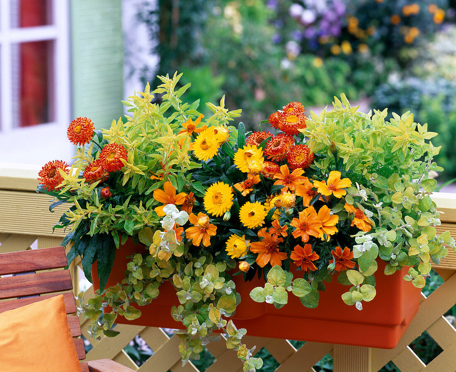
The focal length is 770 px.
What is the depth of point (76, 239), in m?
1.310
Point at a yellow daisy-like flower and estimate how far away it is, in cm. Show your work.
Location: (218, 198)
Opposite edges: (212, 215), (224, 183)
Size in pixels = √((224 - 212)² + (215 - 183)²) = 34 px
Actual size ≈ 5.4 cm
Distance = focal length · actual size / size in pixels = 770 · 5.4 / 34 = 122.3 cm
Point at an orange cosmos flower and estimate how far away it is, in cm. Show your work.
Location: (333, 185)
Opposite edges: (314, 186), (351, 183)
Size in pixels = √((351 - 314)² + (186 - 183)²) = 37 px
Actual size ≈ 5.8 cm
Distance = focal length · actual size / size in pixels = 770 · 5.8 / 37 = 120.7 cm
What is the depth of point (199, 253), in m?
1.315
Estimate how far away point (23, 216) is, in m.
1.629
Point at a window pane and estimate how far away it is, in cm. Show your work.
Location: (32, 83)
Opposite edges: (31, 125), (33, 41)
Size in pixels = √((33 - 31)² + (125 - 41)²) = 84 px
Actual size ≈ 38.7 cm
Distance = focal length · actual size / size in pixels = 770 · 38.7 / 84 = 354.8 cm
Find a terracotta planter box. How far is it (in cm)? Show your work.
Location: (295, 315)
Opposite edges: (94, 288), (411, 317)
Size in pixels = √((411 - 94)² + (317 - 288)²) = 318 px
Actual size ≈ 54.0 cm
Distance = focal length · actual size / size in pixels = 770 · 54.0 / 318 = 130.8 cm
